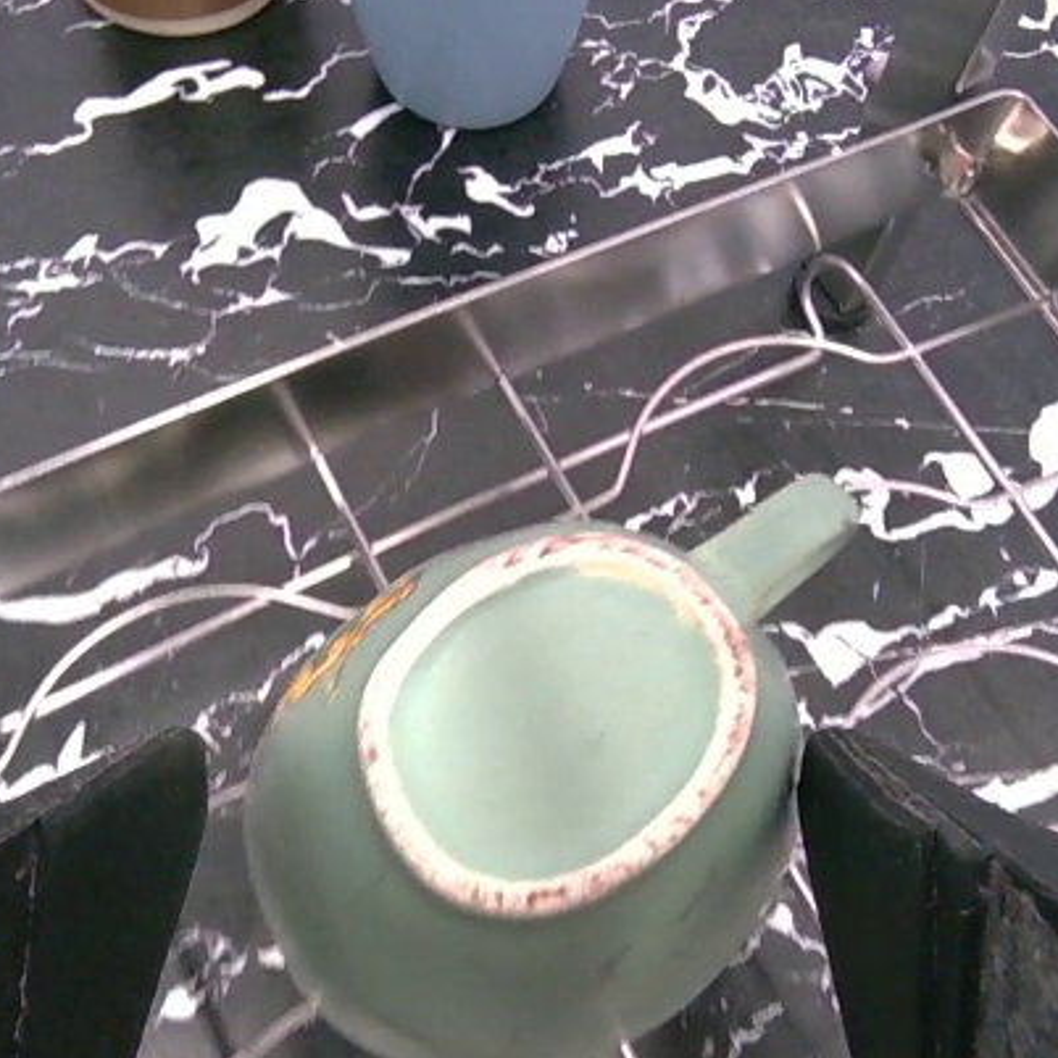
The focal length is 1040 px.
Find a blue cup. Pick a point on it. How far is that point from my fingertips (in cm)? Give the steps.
Where the fingertips would meet: at (503, 745), depth ≈ 14.9 cm
Blue cup: at (467, 53), depth ≈ 26.4 cm
Forward = object depth - fingertip depth = 26.4 - 14.9 = 11.5 cm
Right of the fingertips ≈ -1.6 cm
Down from the fingertips ≈ -16.4 cm
Distance = √(forward² + right² + down²) = √(11.5² + (-1.6)² + (-16.4)²) = 20.1 cm
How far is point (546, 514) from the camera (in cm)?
25.3
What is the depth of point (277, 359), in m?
0.261
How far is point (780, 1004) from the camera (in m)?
0.218
